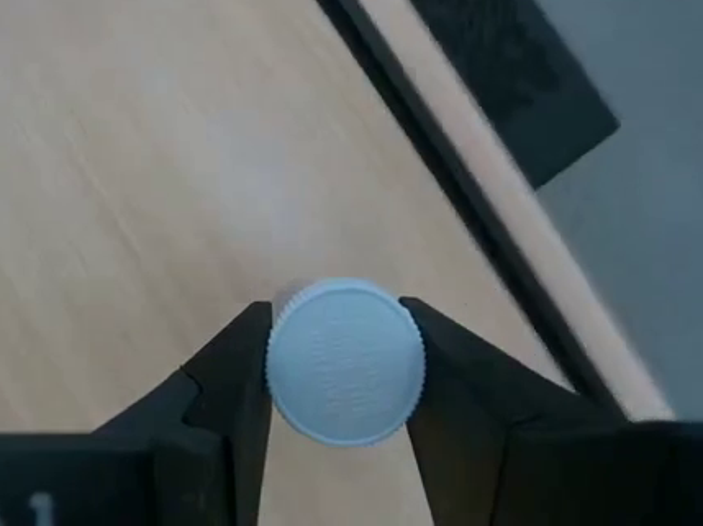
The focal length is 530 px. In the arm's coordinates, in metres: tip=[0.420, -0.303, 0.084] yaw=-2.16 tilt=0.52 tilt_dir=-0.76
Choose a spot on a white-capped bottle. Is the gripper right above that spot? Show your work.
White-capped bottle: at (344, 361)
Spot straight below the gripper: (329, 323)
Gap right in the image ≈ -0.002 m
Gap up in the image ≈ -0.005 m
Image right, in the arm's axes = (cos(yaw), sin(yaw)) = (cos(-2.16), sin(-2.16)) = (-0.556, -0.831)
Image up, in the arm's axes = (-sin(yaw), cos(yaw)) = (0.831, -0.556)
Move = gap right × image right + gap up × image up = -0.002 × (-0.556, -0.831) + (-0.005) × (0.831, -0.556) = (-0.003, 0.004) m
Goal = tip + move = (0.420, -0.303) + (-0.003, 0.004) = (0.417, -0.299) m
Length of the move = √((-0.003)² + 0.004²) = 0.005 m
Lined up (within 0.02 m)? 0.005 < 0.02, so yes
